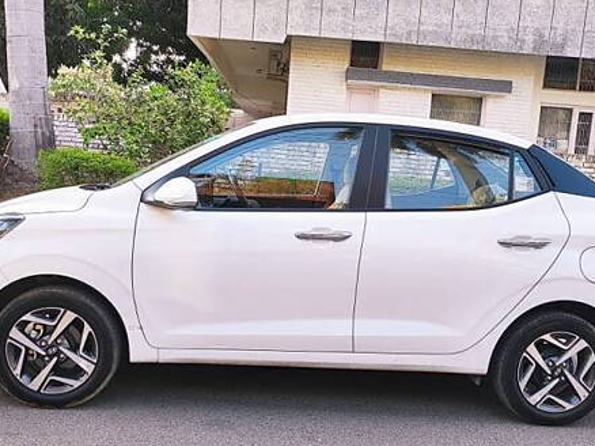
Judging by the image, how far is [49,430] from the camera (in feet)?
12.2

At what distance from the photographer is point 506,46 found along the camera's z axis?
15877 mm

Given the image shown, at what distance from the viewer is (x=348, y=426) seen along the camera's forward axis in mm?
4017

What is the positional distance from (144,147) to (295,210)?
270 inches

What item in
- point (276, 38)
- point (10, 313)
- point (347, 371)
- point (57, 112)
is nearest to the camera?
point (10, 313)

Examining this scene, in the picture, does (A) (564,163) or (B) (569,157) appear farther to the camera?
(B) (569,157)

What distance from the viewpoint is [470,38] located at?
15858 mm

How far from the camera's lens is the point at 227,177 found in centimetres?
409

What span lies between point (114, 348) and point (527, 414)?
246 cm

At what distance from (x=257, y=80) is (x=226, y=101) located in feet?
49.6

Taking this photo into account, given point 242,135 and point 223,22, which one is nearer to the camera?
point 242,135

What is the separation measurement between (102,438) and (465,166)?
2.61m

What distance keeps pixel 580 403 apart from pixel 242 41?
13607mm

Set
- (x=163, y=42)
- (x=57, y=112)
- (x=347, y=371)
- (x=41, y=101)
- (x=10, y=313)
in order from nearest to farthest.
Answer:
(x=10, y=313) < (x=347, y=371) < (x=41, y=101) < (x=57, y=112) < (x=163, y=42)

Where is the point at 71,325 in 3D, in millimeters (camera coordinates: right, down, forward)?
(-1289, 585, 3955)

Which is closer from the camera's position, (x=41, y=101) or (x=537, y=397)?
(x=537, y=397)

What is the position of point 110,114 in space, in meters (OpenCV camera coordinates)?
(-2.80, -1.61, 10.53)

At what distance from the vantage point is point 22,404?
160 inches

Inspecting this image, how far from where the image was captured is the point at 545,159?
4.29 m

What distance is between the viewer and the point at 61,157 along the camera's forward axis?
30.8ft

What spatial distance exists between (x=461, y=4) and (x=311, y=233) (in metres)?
13.2

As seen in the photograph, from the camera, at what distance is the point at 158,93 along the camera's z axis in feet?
34.7

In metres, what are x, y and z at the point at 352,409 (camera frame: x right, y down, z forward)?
(0.34, 1.16, 4.27)
